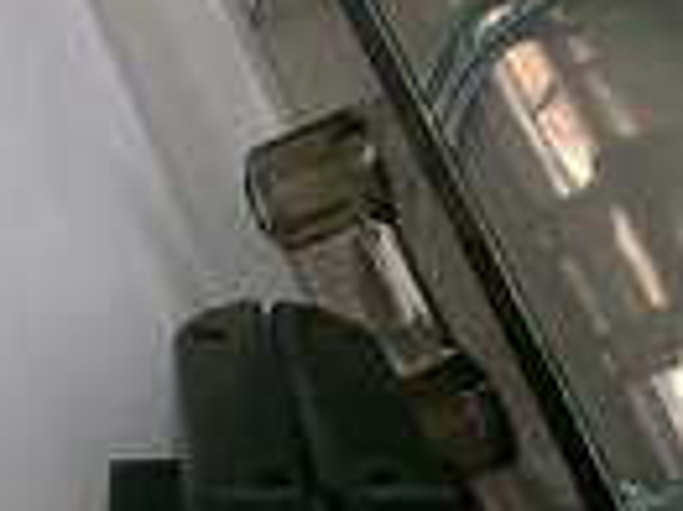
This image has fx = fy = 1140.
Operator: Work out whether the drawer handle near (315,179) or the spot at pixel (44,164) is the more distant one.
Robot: the spot at pixel (44,164)
